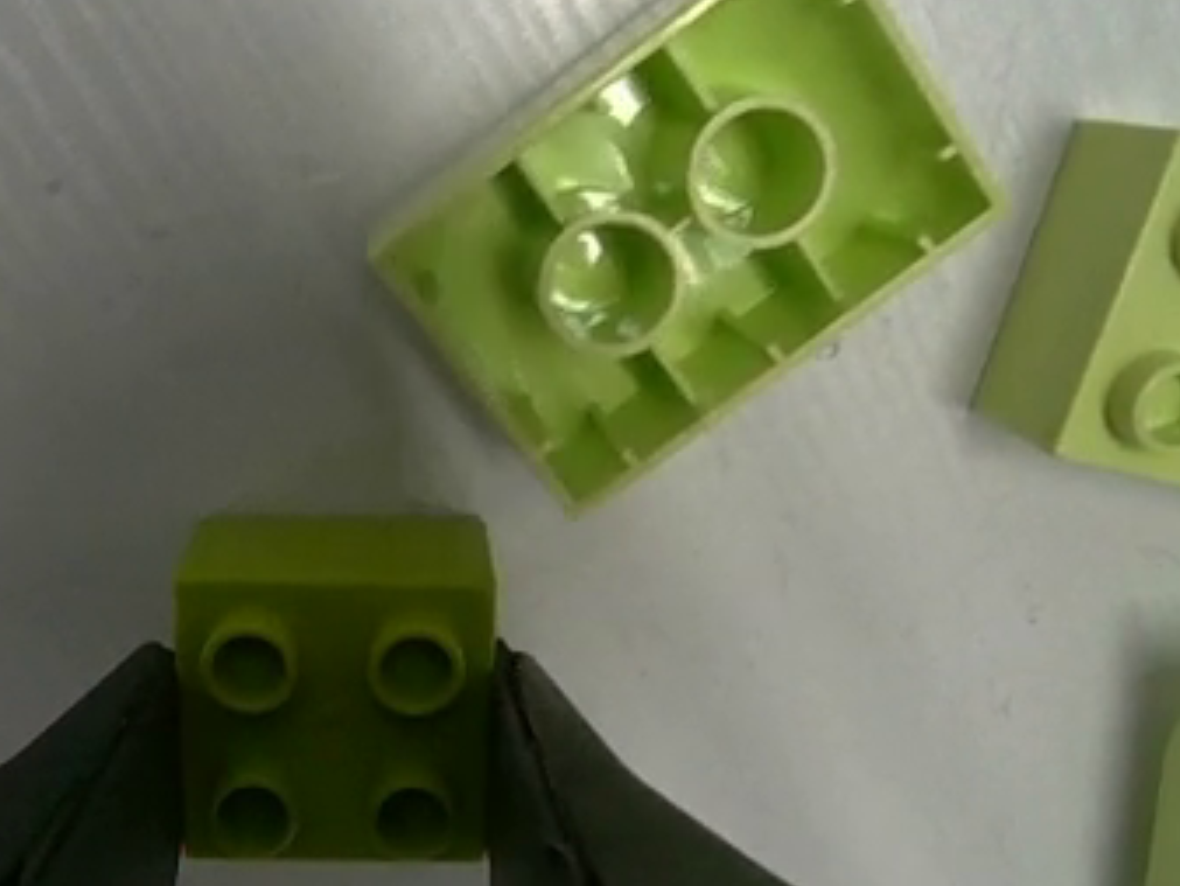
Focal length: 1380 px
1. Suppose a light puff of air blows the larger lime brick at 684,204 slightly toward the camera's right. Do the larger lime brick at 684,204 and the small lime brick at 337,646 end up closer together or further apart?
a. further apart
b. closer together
a
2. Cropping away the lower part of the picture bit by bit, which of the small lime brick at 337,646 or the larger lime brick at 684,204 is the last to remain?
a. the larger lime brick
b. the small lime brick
a
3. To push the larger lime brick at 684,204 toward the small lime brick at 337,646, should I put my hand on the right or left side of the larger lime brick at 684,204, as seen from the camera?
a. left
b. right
b
